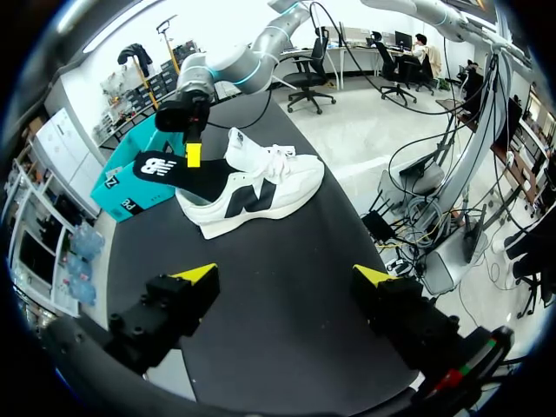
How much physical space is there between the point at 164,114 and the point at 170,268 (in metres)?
0.314

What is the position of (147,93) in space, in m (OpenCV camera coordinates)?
(-2.079, -1.709, 1.842)

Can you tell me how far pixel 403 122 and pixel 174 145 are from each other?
236.6 centimetres

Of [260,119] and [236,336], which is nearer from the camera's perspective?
[236,336]

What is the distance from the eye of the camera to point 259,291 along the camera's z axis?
10.92 inches

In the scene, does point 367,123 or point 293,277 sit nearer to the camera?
point 293,277

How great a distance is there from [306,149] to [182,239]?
1.241 feet

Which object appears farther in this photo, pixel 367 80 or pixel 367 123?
pixel 367 80

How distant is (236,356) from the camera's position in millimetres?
212

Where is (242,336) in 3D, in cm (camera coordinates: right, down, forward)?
(-6.3, 21.3, 23.3)

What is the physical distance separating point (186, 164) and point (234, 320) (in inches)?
10.69

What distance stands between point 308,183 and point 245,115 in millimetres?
493

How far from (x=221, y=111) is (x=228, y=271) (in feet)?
2.437

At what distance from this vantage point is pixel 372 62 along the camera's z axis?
2.656 metres

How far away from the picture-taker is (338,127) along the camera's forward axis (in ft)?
5.934

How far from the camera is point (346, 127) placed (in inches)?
70.46

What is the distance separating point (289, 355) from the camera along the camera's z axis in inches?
8.13

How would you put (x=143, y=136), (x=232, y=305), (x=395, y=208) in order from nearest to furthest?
(x=232, y=305) → (x=143, y=136) → (x=395, y=208)

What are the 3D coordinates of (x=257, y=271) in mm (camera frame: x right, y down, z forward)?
(-42, 116, 299)

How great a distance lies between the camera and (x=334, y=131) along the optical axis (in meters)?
1.765

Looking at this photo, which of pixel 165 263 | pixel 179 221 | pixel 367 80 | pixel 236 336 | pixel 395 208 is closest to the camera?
pixel 236 336

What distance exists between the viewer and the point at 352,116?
1.907 metres

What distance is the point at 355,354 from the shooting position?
0.189 meters
